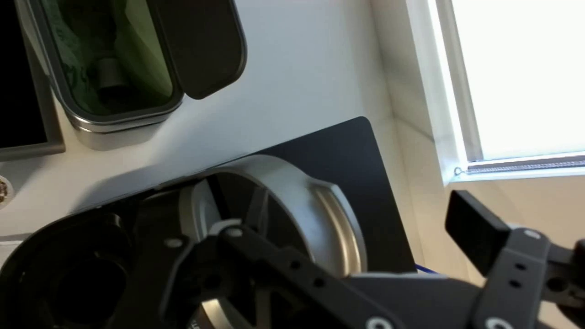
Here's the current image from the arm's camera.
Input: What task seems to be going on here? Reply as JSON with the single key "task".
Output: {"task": "using a gripper to work with a silver and black appliance, possibly a coffee machine"}
Input: How far into the scene is the silvery raised handle @ (293, 191), counting from the camera?
Output: 19.5 centimetres
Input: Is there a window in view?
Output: Yes, at the upper right.
Input: How much greater is the camera distance to the point at (413, 80) than to the spot @ (59, 269)?
Output: 55.6 centimetres
Input: I want to know how far the point at (304, 61) is from the camera.
Output: 75.1 centimetres
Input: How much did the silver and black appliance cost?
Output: The photo doesn't show its price, so I can't tell.
